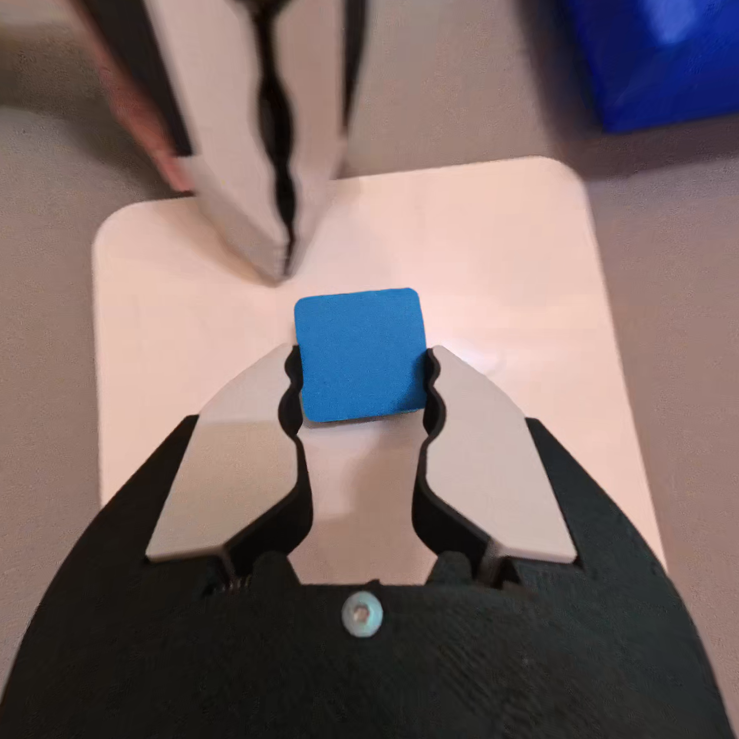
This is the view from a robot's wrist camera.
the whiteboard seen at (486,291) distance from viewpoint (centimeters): 16
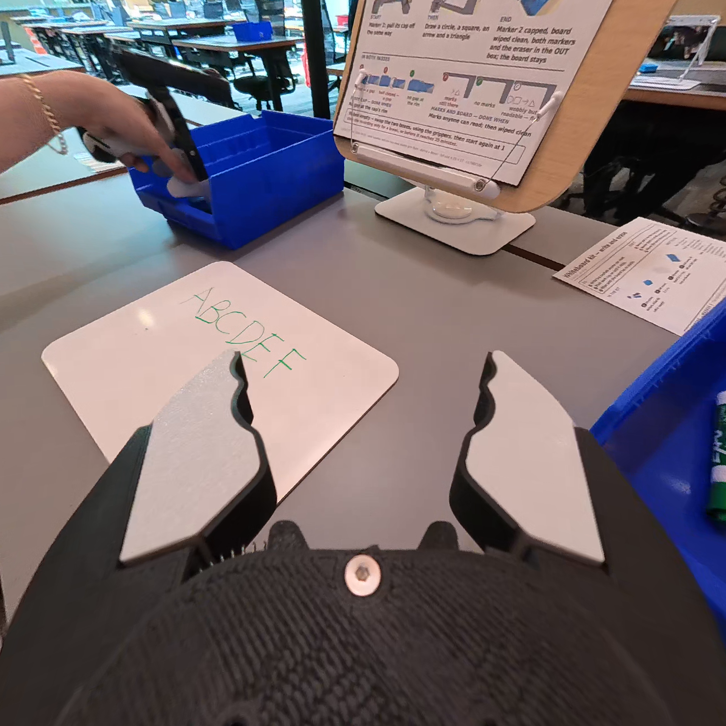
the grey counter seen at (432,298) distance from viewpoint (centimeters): 37
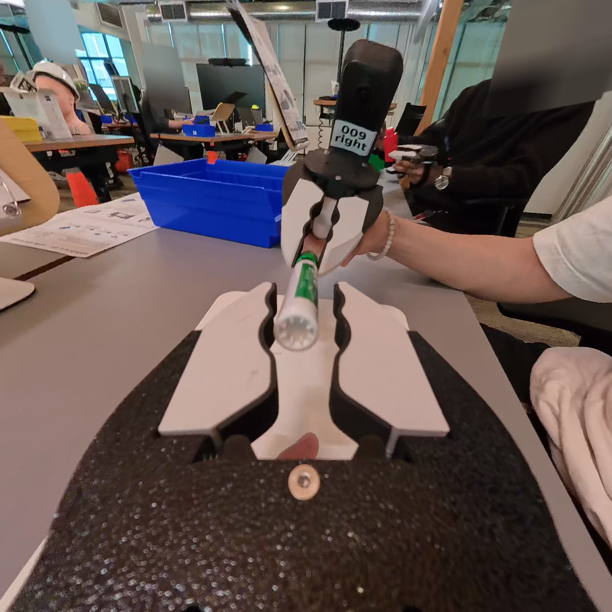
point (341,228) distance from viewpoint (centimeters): 21
